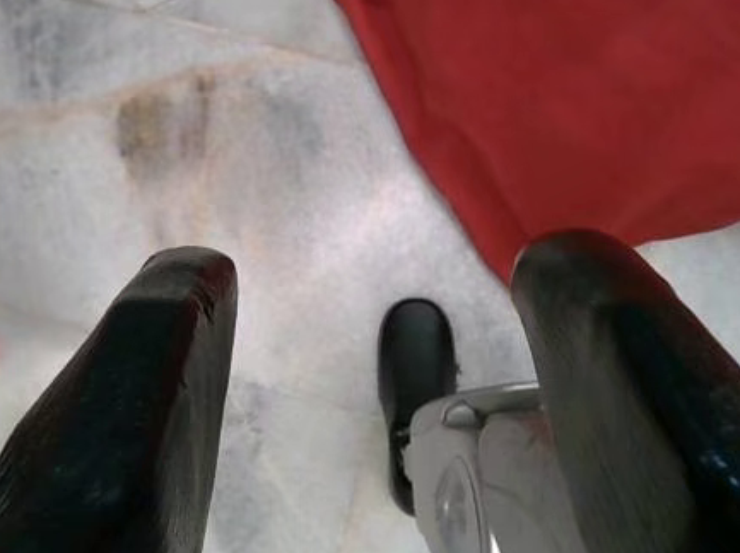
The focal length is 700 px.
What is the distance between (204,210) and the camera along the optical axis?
644 mm

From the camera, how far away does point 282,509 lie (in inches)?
25.44

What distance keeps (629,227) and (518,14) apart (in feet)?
0.515

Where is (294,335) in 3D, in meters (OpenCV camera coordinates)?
(-0.071, 0.054, 0.644)

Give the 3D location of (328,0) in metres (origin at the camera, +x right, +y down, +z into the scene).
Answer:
(-0.040, -0.260, 0.638)

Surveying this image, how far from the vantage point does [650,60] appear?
391 millimetres

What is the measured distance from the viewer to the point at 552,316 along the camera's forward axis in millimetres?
93

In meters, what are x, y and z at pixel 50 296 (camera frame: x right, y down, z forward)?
(-0.306, 0.019, 0.648)

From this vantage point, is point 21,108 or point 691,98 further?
point 21,108

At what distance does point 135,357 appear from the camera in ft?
0.217

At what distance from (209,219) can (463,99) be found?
26.4cm

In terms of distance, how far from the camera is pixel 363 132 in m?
0.639

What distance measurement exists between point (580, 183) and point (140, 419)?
0.441 metres

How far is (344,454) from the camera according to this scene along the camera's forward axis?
2.114 feet

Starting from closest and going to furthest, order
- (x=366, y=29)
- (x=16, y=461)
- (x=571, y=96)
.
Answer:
(x=16, y=461)
(x=571, y=96)
(x=366, y=29)

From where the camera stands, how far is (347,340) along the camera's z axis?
0.643 metres

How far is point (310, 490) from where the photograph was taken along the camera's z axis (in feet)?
2.117

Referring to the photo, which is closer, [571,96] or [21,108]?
[571,96]

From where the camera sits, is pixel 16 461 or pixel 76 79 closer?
pixel 16 461

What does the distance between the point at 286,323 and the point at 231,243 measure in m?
0.091

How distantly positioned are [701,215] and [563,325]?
38.7 centimetres

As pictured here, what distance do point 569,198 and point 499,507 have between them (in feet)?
0.880

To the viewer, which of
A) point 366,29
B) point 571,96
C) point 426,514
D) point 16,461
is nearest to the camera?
point 16,461
